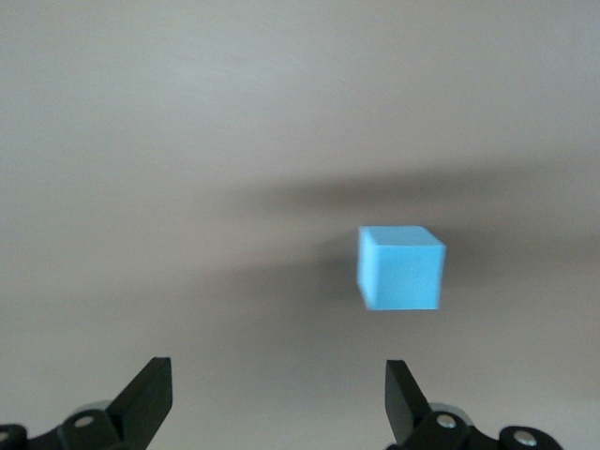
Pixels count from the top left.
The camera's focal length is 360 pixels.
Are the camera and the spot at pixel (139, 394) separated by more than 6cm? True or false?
True

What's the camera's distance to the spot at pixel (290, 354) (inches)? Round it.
The camera is 15in from the spot at pixel (290, 354).

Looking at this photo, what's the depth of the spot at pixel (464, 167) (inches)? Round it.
I'd say 13in.

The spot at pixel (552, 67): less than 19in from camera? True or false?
True

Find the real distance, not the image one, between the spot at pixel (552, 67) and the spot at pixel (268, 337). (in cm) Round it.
About 35cm.

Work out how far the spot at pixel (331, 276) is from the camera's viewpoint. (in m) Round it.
Approximately 0.35m.

